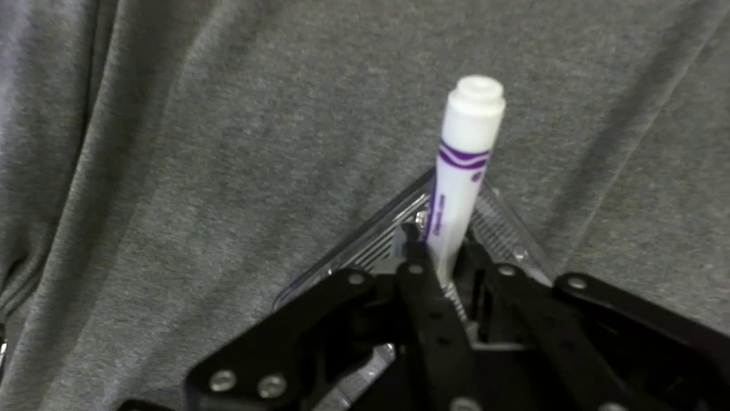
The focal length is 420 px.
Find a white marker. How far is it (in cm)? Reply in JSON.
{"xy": [475, 106], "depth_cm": 10.8}
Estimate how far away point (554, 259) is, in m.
0.238
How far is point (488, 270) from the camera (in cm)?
13.0
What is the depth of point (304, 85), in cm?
23.7
